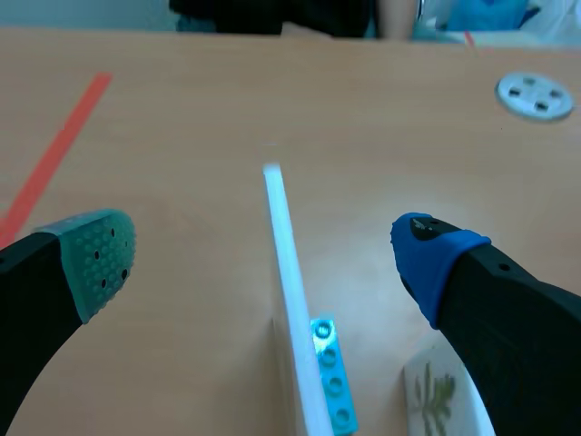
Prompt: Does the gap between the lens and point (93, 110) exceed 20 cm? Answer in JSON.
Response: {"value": true}

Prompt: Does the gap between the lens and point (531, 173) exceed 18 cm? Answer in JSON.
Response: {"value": true}

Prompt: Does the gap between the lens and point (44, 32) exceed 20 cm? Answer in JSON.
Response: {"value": true}

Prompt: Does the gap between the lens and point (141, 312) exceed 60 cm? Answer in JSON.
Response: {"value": false}

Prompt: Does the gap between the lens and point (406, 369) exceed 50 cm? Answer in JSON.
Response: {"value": false}

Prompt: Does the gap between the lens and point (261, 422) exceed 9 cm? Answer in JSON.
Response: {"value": true}

